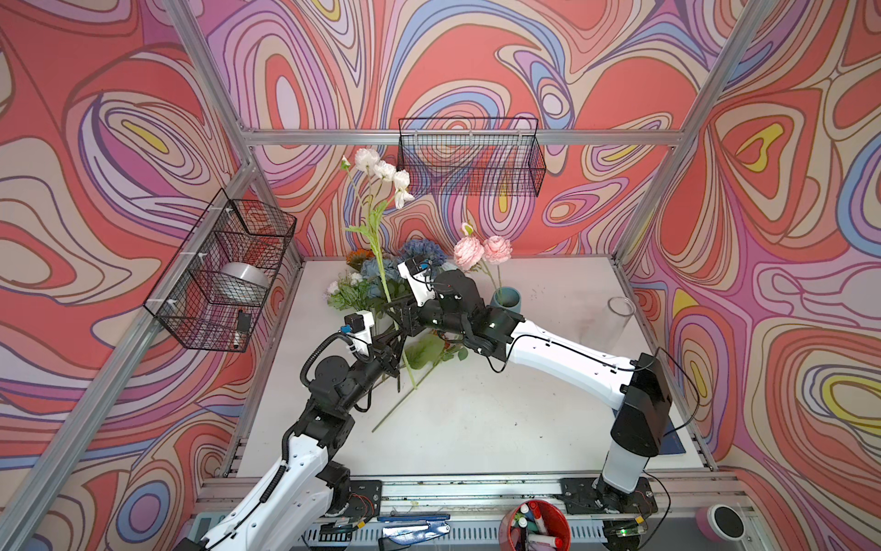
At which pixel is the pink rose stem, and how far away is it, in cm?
(471, 253), 74.3 cm
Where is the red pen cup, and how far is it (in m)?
(536, 525), 0.650 m
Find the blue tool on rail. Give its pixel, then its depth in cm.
(400, 529), 69.0 cm
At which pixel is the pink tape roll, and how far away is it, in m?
(708, 526), 0.681 m
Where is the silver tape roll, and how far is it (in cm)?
(243, 282), 71.2 cm
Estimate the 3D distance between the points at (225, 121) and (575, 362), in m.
0.996
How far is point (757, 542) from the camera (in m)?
0.706
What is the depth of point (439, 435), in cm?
84.3
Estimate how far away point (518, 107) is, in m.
0.902
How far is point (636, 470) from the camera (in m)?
0.568
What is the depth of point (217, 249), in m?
0.790
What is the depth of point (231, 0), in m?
0.720
